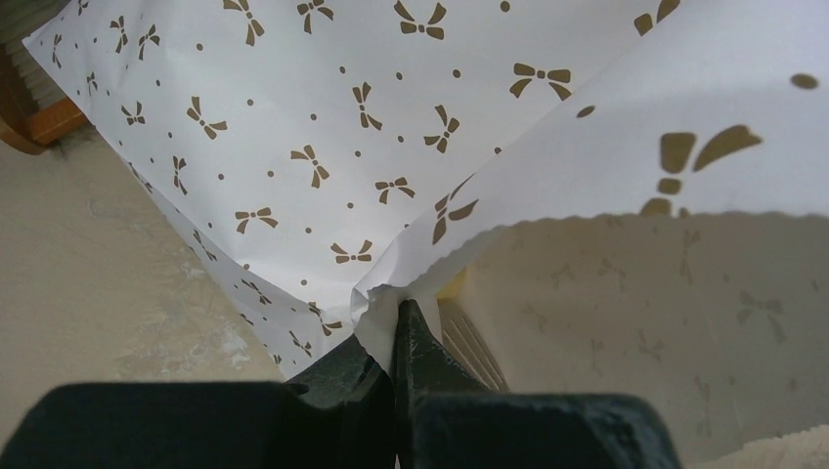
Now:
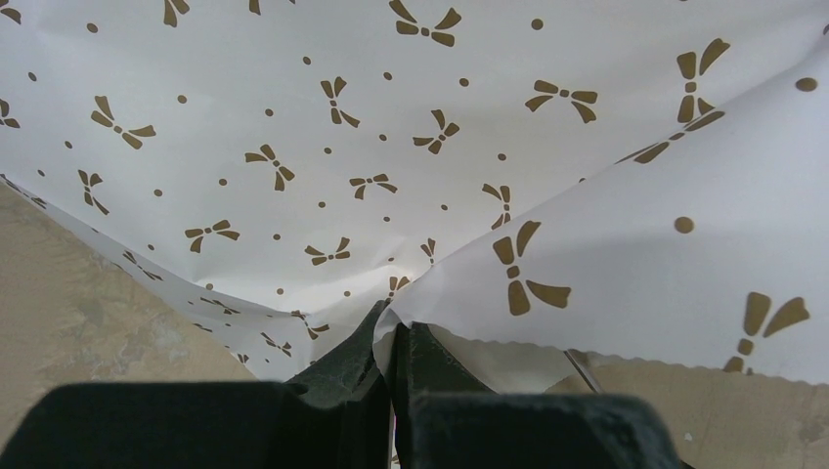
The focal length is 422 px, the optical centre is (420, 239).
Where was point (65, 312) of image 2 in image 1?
[151, 310]
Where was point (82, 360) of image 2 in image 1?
[157, 353]
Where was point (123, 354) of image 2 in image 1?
[193, 352]
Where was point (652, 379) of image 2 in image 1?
hidden
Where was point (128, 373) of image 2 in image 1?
[194, 370]
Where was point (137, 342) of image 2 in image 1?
[207, 344]
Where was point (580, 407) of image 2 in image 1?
on the gripper
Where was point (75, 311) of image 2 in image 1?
[159, 310]
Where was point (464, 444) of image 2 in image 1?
on the gripper
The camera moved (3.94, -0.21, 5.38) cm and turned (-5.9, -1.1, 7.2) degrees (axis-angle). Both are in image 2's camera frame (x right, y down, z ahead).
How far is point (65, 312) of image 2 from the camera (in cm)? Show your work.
In image 1: (151, 310)
Lens distortion: small
Corrected for the turn = (151, 310) rotated by (5.9, 1.1, -7.2) degrees = (174, 297)
Disparity in x = 174 - 65 = 109 px
Pixels from centre = 174 - 420 = -246 px
Depth = (focal length * move right - pixels from centre * move ahead) / disparity = (422 * 3.94 - (-246) * 5.38) / 109 = (1662.68 - (-1323.48)) / 109 = 2986.16 / 109 = 27.4 cm
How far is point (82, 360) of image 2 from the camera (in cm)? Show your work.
In image 1: (157, 353)
Lens distortion: small
Corrected for the turn = (157, 353) rotated by (5.9, 1.1, -7.2) degrees = (188, 337)
Disparity in x = 188 - 82 = 106 px
Pixels from centre = 188 - 420 = -232 px
Depth = (focal length * move right - pixels from centre * move ahead) / disparity = (422 * 3.94 - (-232) * 5.38) / 106 = (1662.68 - (-1248.16)) / 106 = 2910.84 / 106 = 27.5 cm
